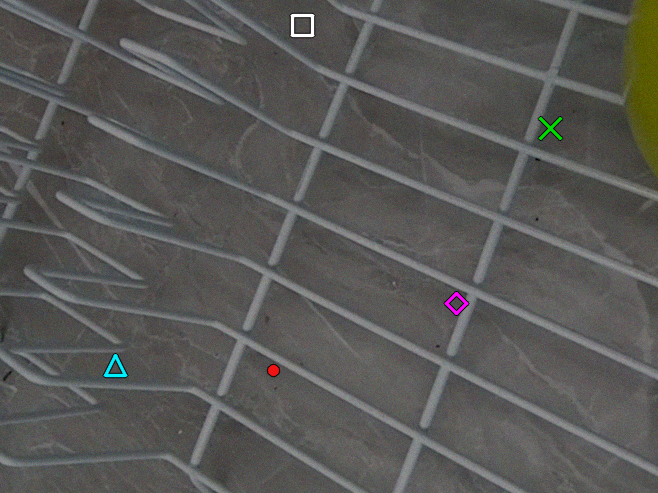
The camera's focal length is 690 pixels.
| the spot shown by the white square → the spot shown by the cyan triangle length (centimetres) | 17 |
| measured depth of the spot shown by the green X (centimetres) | 25 |
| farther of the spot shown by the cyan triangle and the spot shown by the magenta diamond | spot shown by the cyan triangle |
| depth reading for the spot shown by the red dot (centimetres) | 30 |
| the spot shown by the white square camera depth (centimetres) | 32 |
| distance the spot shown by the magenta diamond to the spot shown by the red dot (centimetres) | 8 |
